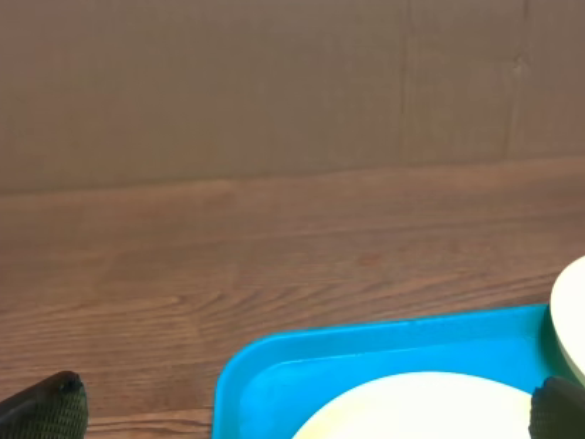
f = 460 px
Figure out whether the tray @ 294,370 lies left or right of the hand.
left
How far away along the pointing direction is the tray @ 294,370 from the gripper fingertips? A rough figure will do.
approx. 7 inches
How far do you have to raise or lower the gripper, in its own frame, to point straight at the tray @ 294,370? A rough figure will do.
down: 6 inches
